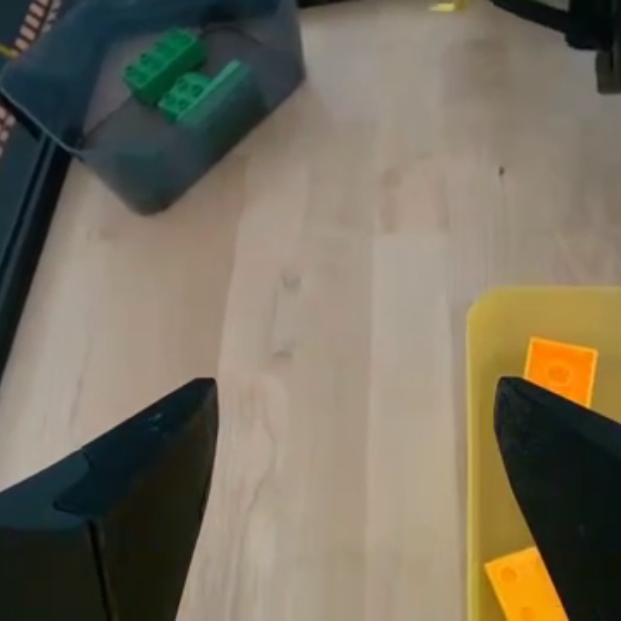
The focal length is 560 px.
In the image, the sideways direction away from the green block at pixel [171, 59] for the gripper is right.
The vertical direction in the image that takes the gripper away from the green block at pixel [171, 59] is down.
